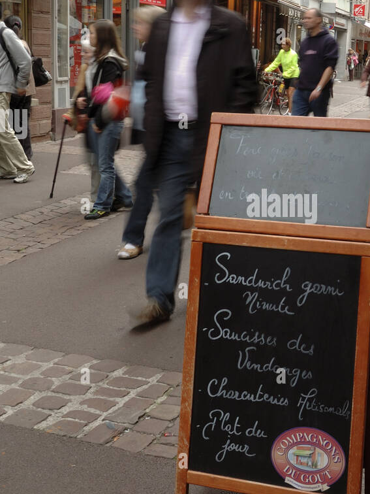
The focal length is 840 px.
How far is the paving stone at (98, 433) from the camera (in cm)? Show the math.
Edge pixels: (79, 437), (122, 426)
True span ≈ 19.5 cm
Apparent span = √((122 − 79)² + (437 − 426)²) = 44 px
Depth = focal length × true span ÷ apparent span = 840 × 19.5 ÷ 44 = 372.3 cm
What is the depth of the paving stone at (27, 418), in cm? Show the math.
Edge pixels: (3, 415), (44, 420)
True span ≈ 18.7 cm
Apparent span = √((44 − 3)² + (420 − 415)²) = 41 px
Depth = focal length × true span ÷ apparent span = 840 × 18.7 ÷ 41 = 383.1 cm
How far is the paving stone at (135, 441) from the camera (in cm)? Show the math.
Edge pixels: (112, 445), (154, 437)
True span ≈ 18.1 cm
Apparent span = √((154 − 112)² + (445 − 437)²) = 43 px
Depth = focal length × true span ÷ apparent span = 840 × 18.1 ÷ 43 = 353.6 cm
